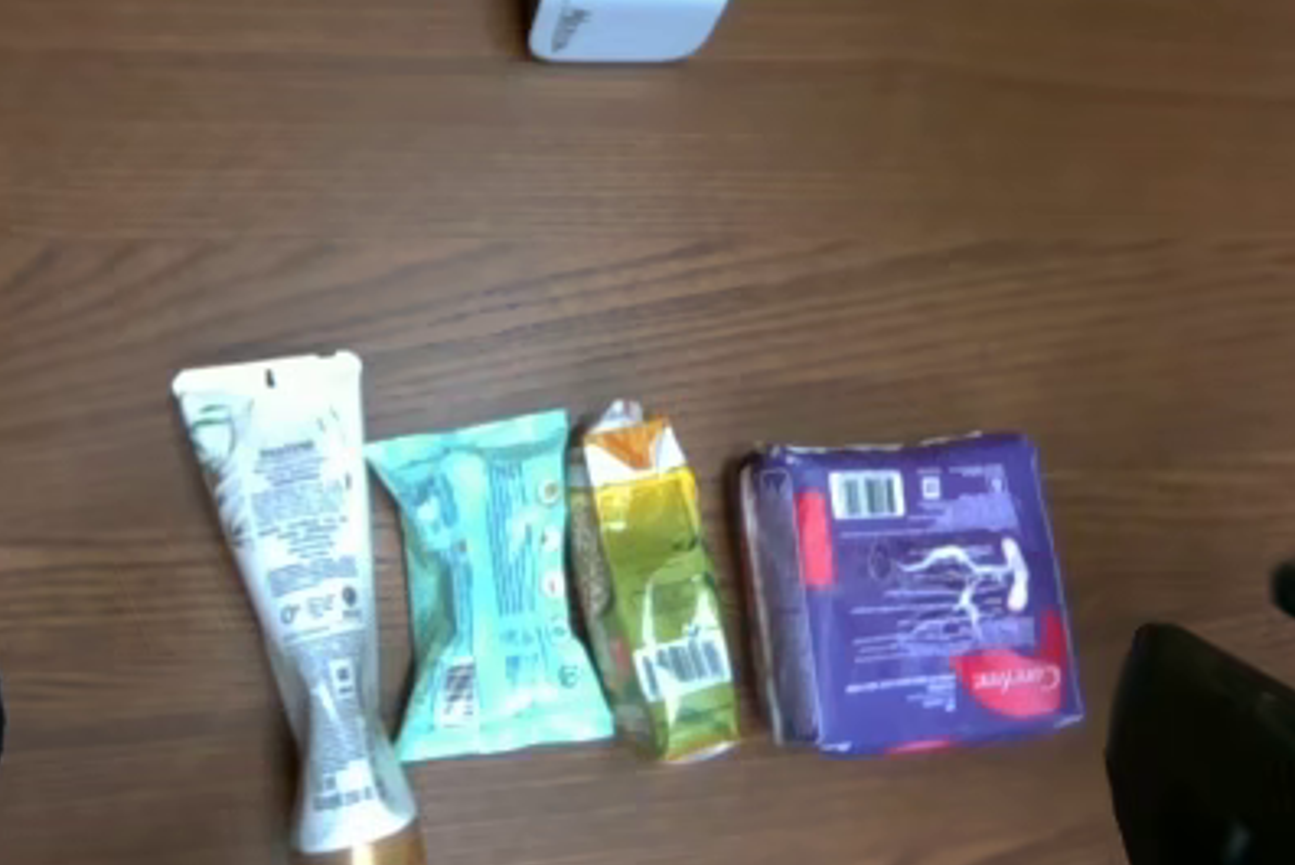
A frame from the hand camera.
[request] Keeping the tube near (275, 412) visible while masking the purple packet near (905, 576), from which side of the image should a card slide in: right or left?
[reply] right
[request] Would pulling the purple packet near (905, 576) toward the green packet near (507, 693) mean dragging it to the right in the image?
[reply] no
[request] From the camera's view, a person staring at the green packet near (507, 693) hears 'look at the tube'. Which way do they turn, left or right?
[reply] left
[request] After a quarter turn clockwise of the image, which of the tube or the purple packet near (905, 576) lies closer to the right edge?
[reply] the tube
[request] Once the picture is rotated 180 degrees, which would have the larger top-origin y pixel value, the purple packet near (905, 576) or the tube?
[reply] the tube
